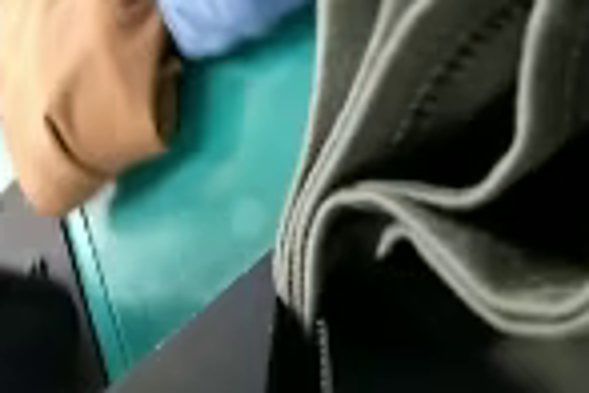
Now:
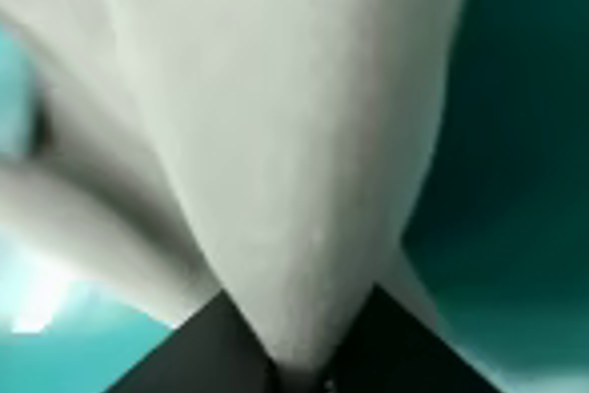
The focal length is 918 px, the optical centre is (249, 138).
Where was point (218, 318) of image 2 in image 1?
on the gripper
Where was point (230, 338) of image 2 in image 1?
on the gripper
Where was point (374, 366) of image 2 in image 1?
on the gripper
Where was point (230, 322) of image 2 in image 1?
on the gripper
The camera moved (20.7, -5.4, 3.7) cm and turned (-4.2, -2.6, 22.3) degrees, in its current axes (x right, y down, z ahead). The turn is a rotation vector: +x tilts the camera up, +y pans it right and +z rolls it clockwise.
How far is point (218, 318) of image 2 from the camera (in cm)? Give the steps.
Match in image 1: it moves with the camera, so can't triangulate
Depth ≈ 13.6 cm
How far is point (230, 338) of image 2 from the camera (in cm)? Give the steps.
Match in image 1: it moves with the camera, so can't triangulate
Depth ≈ 12.8 cm
